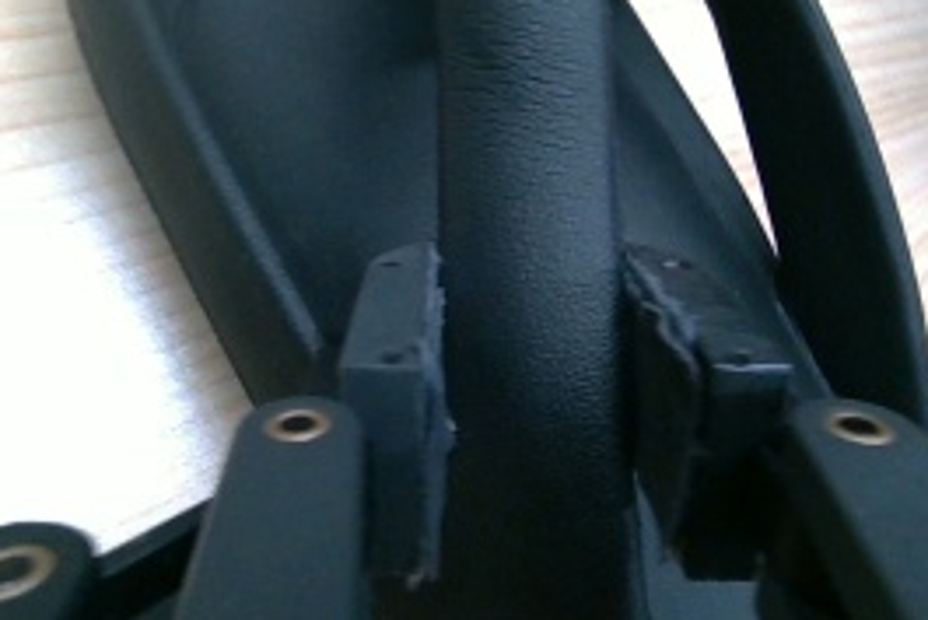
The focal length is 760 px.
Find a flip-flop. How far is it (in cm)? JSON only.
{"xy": [386, 82], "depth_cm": 13.6}
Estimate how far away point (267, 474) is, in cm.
6.4
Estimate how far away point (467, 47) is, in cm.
9.2
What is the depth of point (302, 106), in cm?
12.1
